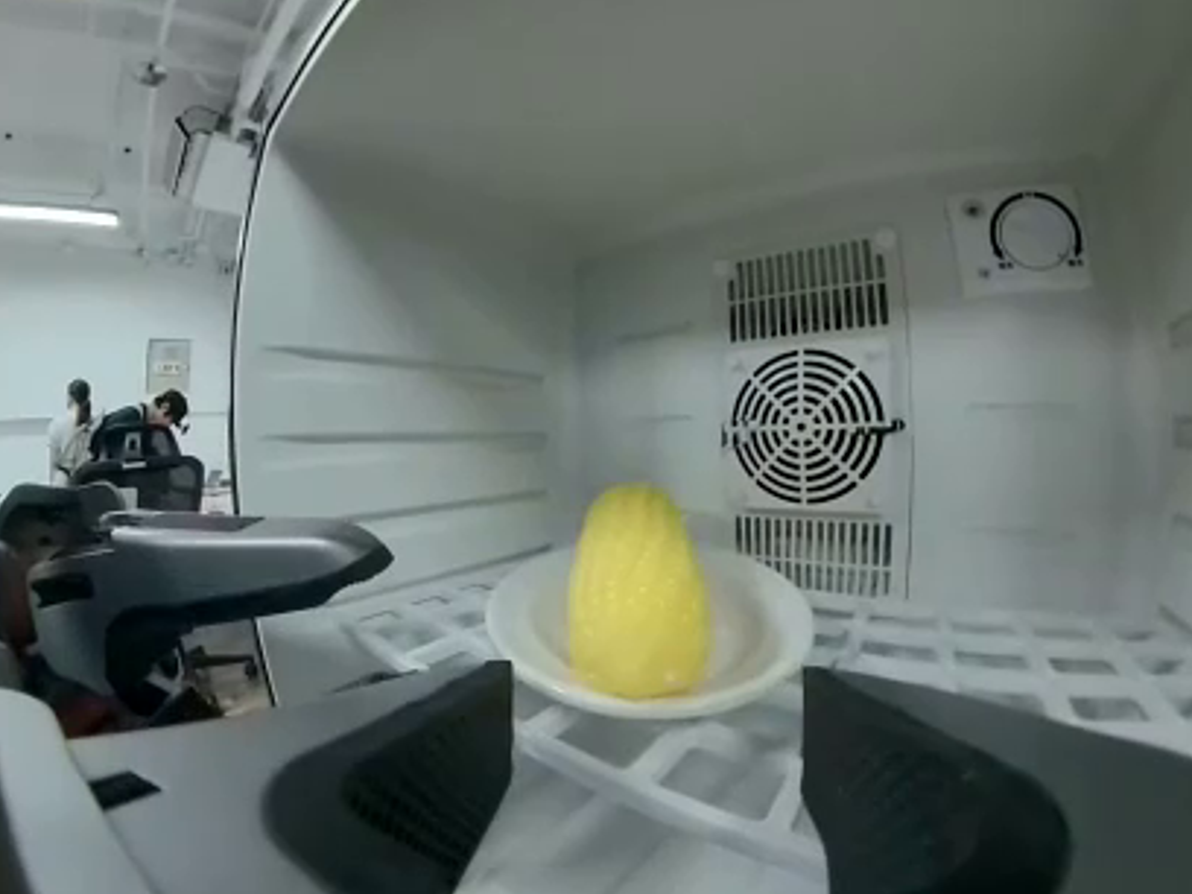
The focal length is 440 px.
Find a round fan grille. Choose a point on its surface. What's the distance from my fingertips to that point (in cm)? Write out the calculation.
Where the fingertips would meet: pixel (620, 655), depth ≈ 10.7 cm
Round fan grille: pixel (810, 425), depth ≈ 21.7 cm
Forward = object depth - fingertip depth = 21.7 - 10.7 = 11.0 cm
Right of the fingertips ≈ 9.0 cm
Down from the fingertips ≈ -6.5 cm
Straight-line distance = √(forward² + right² + down²) = √(11.0² + 9.0² + (-6.5)²) = 15.6 cm
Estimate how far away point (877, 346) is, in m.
0.199
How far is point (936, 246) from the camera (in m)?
0.180
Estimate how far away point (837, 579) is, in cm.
21.5
